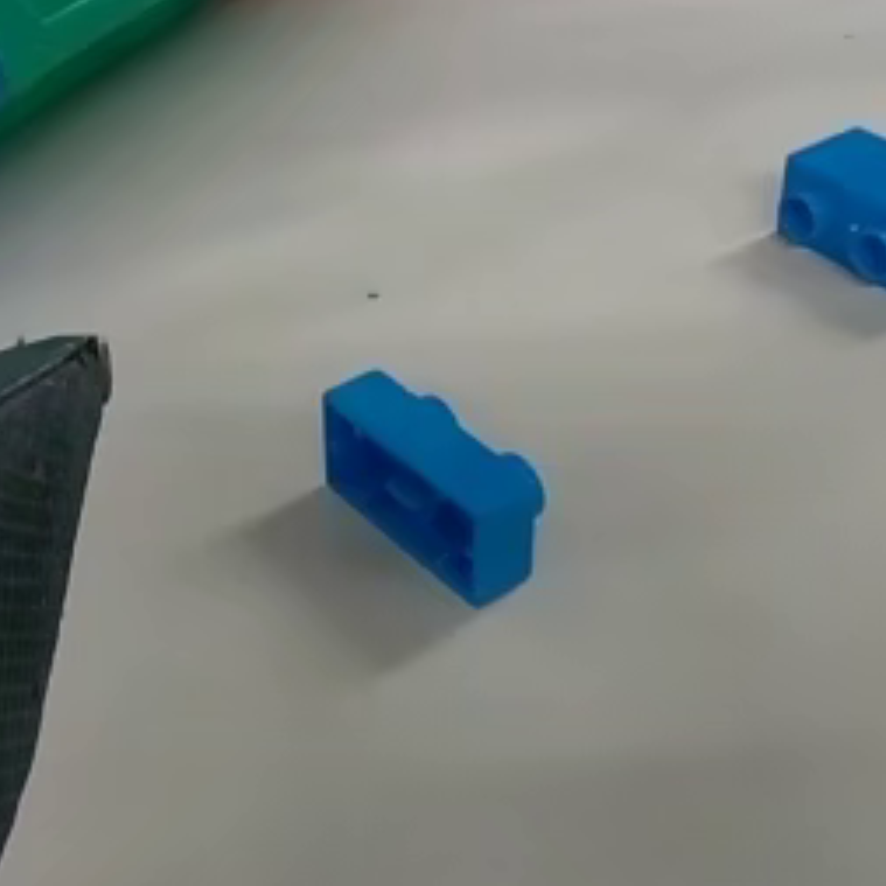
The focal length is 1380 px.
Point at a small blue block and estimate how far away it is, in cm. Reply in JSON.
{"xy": [453, 502], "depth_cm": 16.5}
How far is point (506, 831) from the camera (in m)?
0.139
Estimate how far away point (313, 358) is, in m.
0.213
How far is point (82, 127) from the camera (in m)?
0.281
